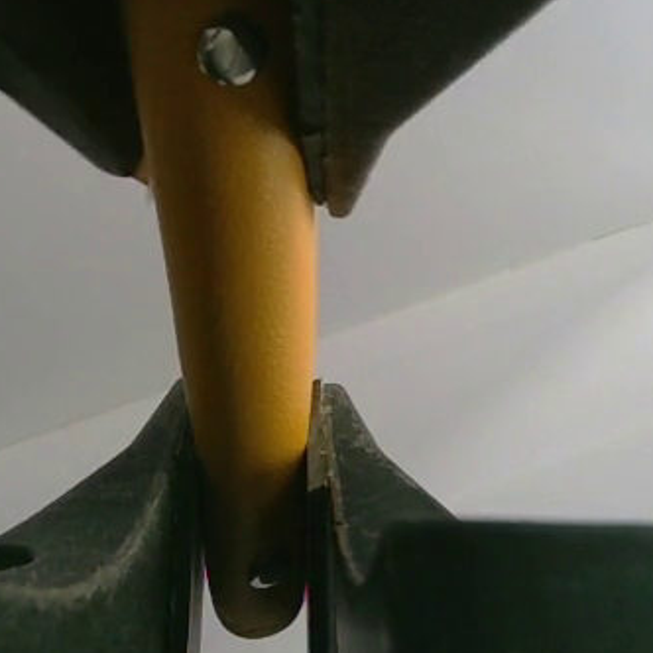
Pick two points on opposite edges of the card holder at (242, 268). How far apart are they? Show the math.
Real span ~ 1.6 cm
Edges: (159, 232), (316, 216)
Span in pixels = sqrt((316 - 159)**2 + (232 - 216)**2) = 158 px
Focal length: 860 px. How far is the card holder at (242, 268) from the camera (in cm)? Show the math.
Depth = focal length * real span / span in pixels = 860 * 1.6 / 158 = 8.7 cm
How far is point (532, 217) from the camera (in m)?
0.836
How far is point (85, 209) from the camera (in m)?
0.724
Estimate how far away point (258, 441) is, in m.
0.102
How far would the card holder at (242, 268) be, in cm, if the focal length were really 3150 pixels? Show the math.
Depth = focal length * real span / span in pixels = 3150 * 1.6 / 158 = 31.9 cm
